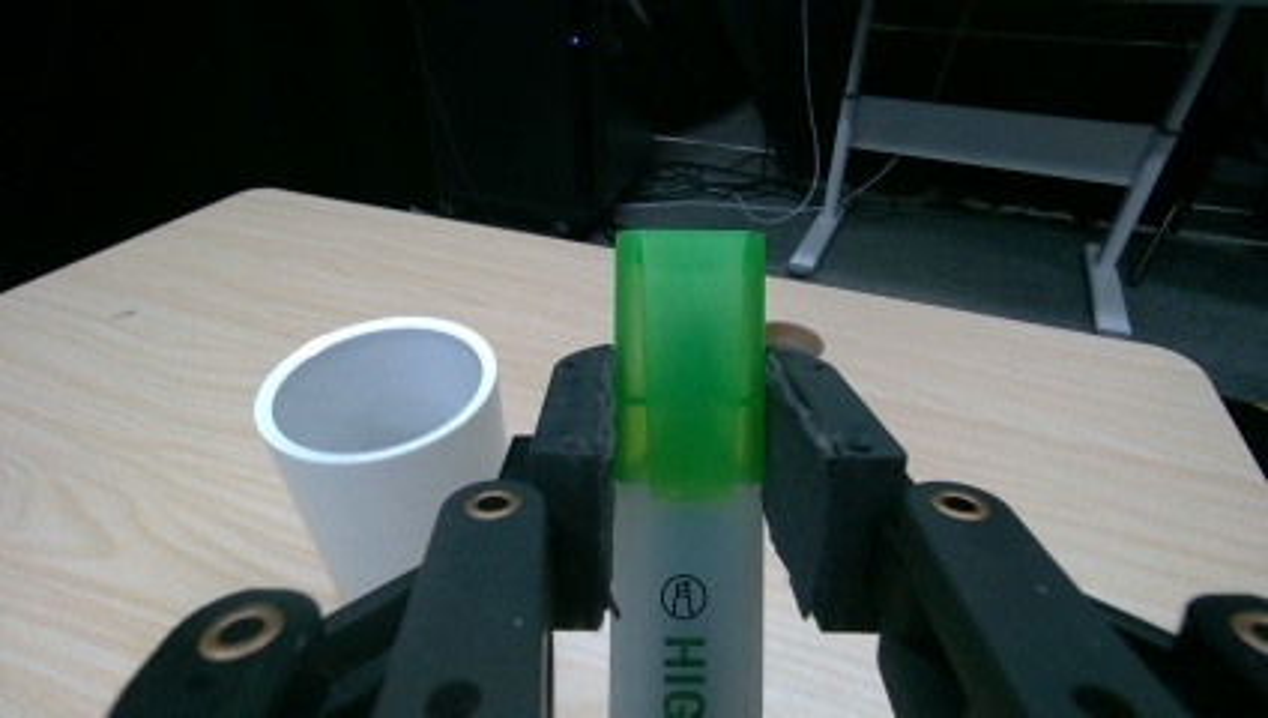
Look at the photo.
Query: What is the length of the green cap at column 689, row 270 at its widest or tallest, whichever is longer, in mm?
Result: 37 millimeters.
